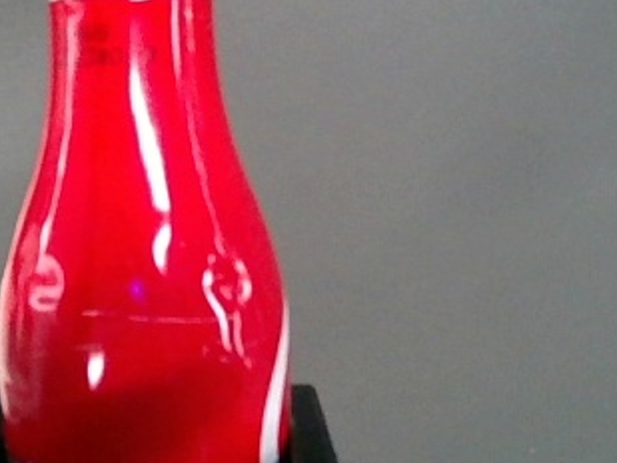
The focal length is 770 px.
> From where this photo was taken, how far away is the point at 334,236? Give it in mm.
506
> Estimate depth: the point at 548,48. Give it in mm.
492
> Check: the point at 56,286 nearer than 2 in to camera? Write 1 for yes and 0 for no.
0
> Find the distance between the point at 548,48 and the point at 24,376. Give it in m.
0.442
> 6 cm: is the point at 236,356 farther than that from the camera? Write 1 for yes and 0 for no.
1
